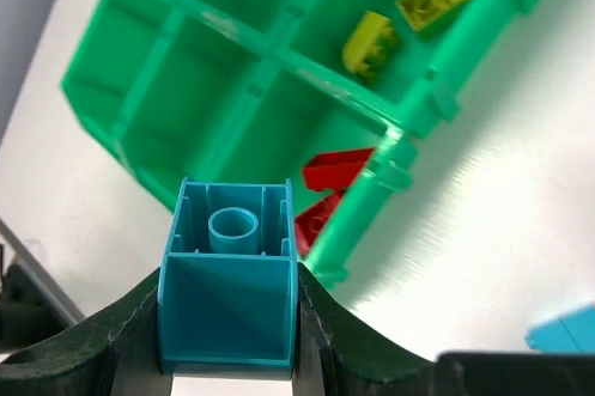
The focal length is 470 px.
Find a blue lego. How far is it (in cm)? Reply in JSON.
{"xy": [226, 293], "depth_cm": 12.5}
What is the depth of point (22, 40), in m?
0.709
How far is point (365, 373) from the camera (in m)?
0.063
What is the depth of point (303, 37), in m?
0.348
